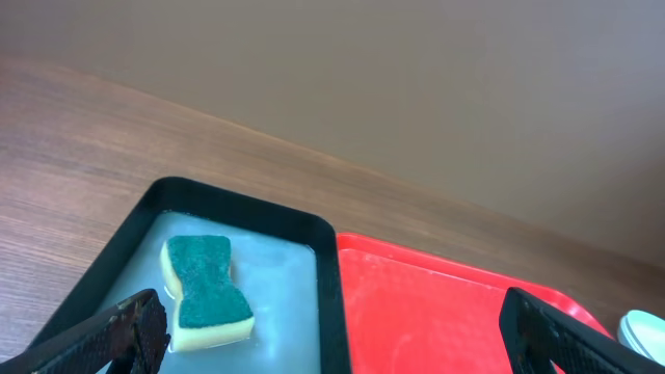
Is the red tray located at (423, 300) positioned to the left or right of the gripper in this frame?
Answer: It's right for the red tray.
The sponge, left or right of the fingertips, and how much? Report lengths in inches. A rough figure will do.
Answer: Should be 3 inches to the left.
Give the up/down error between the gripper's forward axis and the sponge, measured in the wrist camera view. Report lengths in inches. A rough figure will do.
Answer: That's 4 inches down, gripper frame.
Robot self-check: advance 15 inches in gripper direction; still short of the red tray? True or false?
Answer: False.
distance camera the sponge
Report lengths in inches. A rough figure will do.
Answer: I'd say 9 inches.
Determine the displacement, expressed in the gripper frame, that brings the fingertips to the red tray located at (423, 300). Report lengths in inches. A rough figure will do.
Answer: The gripper should go 4 inches to the right, 8 inches down and 8 inches forward.
